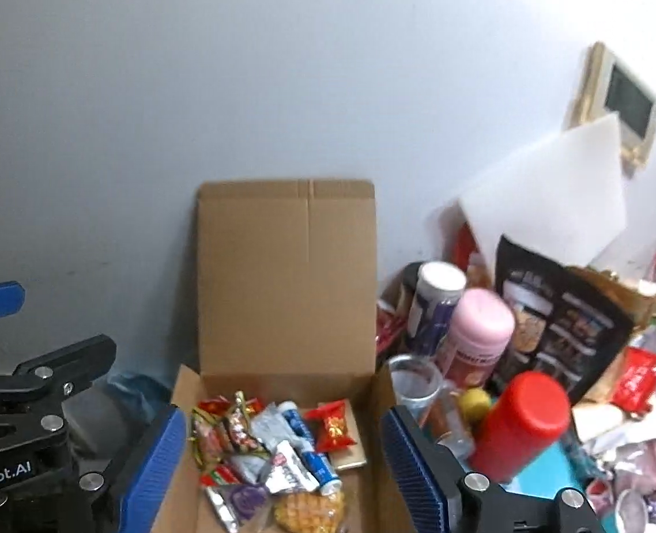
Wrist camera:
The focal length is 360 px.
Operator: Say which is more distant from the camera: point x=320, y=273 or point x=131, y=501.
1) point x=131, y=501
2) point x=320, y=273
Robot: 2
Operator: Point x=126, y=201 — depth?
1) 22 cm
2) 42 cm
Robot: 2
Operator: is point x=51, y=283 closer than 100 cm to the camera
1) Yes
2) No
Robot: 1
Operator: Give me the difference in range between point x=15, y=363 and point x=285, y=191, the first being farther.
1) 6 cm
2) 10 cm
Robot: 2
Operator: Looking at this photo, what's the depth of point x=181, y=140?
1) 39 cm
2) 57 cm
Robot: 1
